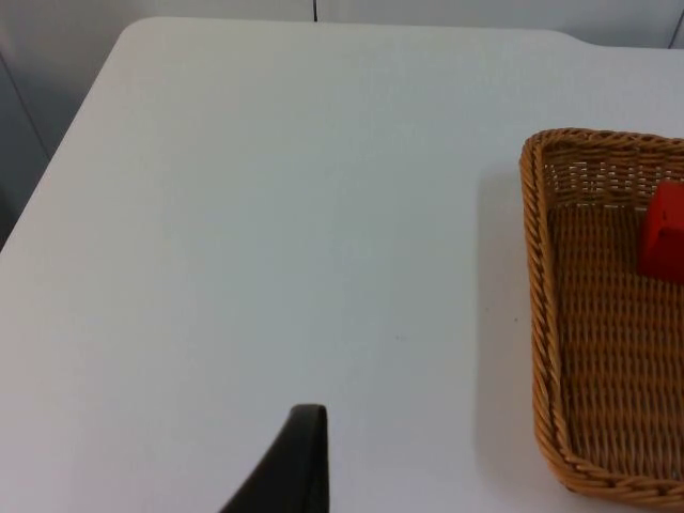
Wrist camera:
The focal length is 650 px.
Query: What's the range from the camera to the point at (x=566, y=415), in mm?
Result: 412
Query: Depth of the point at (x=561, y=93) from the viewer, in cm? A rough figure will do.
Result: 66
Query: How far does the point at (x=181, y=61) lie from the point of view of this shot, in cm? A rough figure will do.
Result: 70
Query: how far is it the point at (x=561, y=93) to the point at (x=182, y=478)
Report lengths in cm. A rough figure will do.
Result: 51
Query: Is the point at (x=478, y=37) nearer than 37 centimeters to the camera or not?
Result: Nope.
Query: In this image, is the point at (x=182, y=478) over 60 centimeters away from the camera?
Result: Nope.
